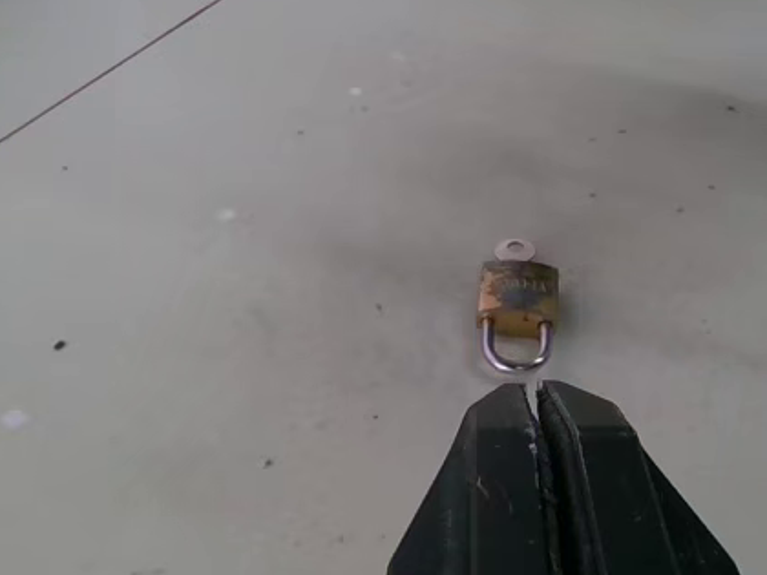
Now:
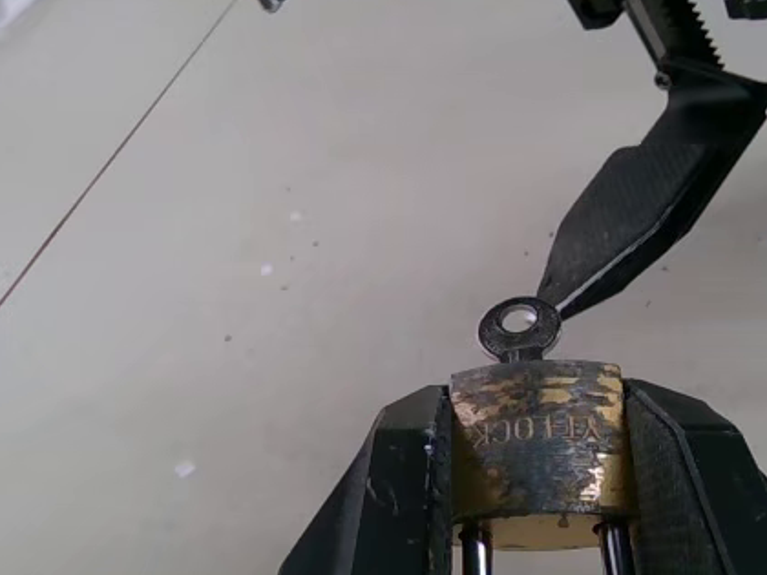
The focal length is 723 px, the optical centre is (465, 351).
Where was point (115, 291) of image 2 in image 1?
[230, 72]
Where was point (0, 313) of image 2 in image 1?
[135, 62]
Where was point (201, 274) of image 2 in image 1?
[304, 80]
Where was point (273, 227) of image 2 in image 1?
[379, 61]
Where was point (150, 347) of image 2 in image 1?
[239, 121]
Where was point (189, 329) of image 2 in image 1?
[275, 117]
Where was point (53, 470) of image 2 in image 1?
[130, 183]
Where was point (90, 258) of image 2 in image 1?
[220, 42]
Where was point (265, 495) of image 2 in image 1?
[281, 250]
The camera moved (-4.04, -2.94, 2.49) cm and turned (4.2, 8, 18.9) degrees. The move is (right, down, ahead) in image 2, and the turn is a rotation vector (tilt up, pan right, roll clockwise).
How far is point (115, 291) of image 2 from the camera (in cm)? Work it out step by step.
Match in image 1: (230, 72)
Lens distortion: small
Without the rotation = (230, 72) rotated by (-4.2, -8, -18.9) degrees = (46, 225)
Shift in x = 46 - 115 = -69 px
Pixels from centre = 46 - 465 = -419 px
Depth = (focal length * move right - pixels from centre * move ahead) / shift = (723 * (-4.04) - (-419) * 2.49) / (-69) = (-2920.92 - (-1043.31)) / (-69) = -1877.61 / (-69) = 27.2 cm
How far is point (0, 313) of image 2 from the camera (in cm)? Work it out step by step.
Match in image 1: (135, 62)
Lens distortion: too large to triangulate
Estimated depth ~ 26.0 cm
